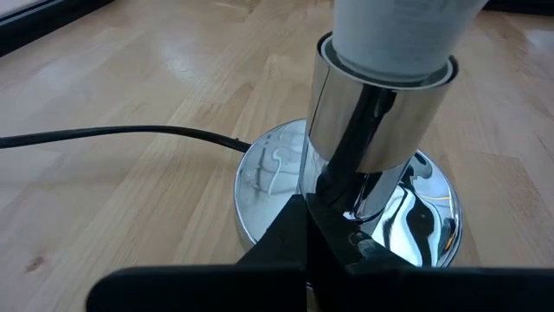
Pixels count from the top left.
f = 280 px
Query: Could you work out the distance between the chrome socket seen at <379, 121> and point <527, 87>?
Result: approx 24.1 cm
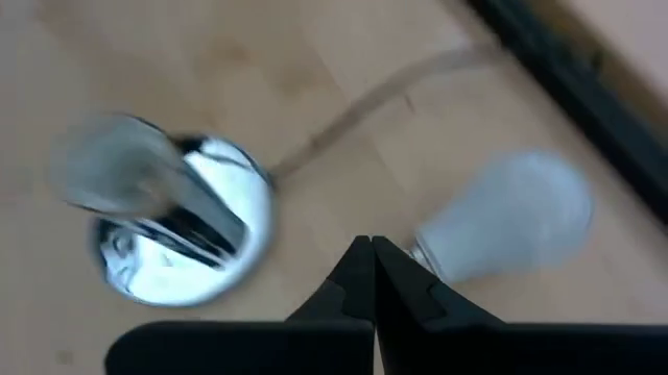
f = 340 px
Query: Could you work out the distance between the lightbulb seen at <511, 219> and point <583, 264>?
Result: approx 7.8 cm
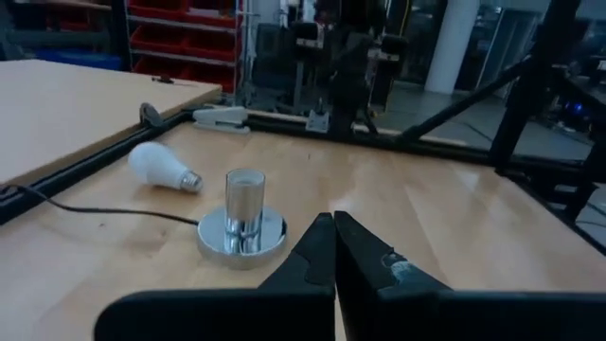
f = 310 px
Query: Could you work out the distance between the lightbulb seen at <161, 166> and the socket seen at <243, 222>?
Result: approx 17.4 cm
